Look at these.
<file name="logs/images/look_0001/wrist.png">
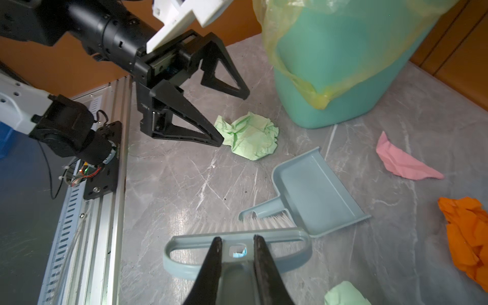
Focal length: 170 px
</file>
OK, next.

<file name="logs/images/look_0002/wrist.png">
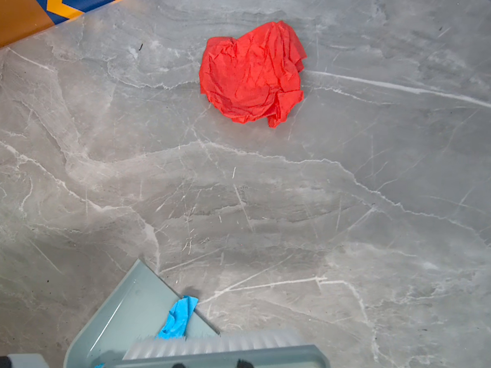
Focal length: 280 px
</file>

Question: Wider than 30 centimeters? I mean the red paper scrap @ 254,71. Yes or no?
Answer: No.

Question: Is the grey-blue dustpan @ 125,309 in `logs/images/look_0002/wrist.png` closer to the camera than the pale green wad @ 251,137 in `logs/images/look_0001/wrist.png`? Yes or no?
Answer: Yes.

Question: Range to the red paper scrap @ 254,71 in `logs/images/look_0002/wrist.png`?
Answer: 30 centimeters.

